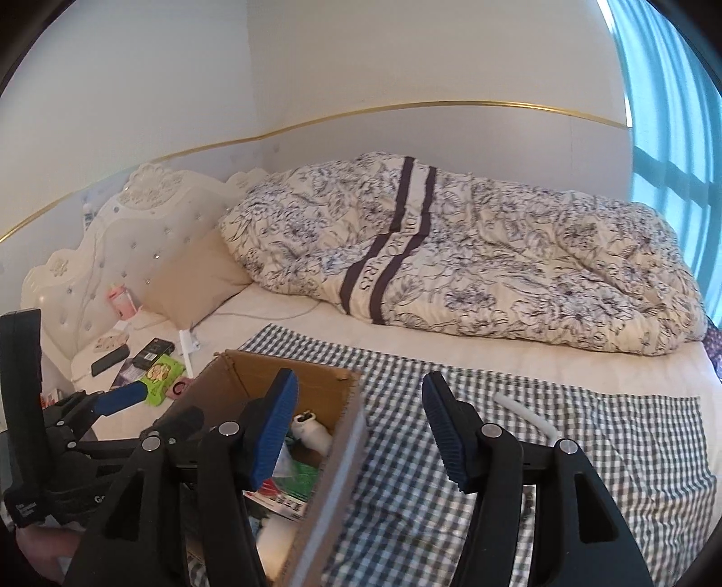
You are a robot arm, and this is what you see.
The estimated depth of the spot at pixel (190,199) from the camera is one hundred ten centimetres.
The camera sees the spot at pixel (335,216) at a depth of ninety-one centimetres.
Seen from the camera, the spot at pixel (330,339) lies at a depth of sixty-four centimetres.
When the spot at pixel (517,108) and the spot at pixel (574,274) are compared by distance to the camera, the closer is the spot at pixel (574,274).
Looking at the spot at pixel (386,151) and the spot at pixel (409,357), what sits nearer the lens is the spot at pixel (409,357).
